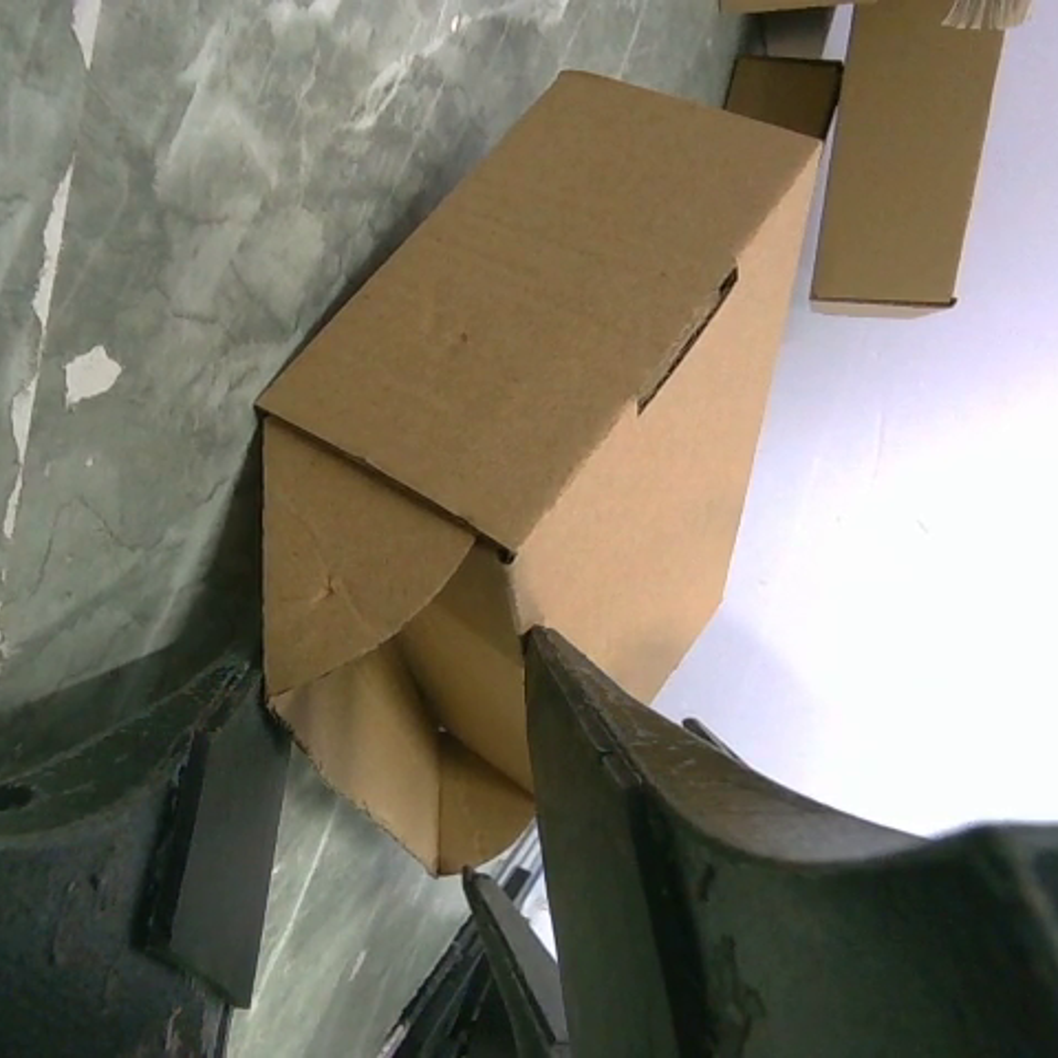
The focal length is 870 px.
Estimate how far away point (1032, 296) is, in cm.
59.2
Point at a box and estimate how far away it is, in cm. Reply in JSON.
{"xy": [510, 441], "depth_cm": 12.7}
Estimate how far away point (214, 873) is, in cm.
10.4
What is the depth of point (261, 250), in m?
0.127
